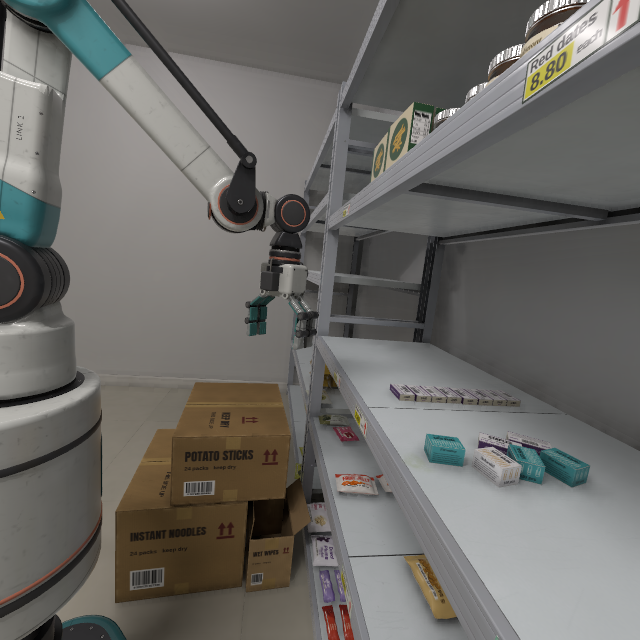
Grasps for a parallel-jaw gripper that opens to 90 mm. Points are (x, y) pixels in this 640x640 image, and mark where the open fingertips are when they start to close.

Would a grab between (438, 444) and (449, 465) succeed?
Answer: Yes

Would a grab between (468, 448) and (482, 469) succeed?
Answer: No

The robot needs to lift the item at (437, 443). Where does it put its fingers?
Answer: [[425, 460], [466, 455]]

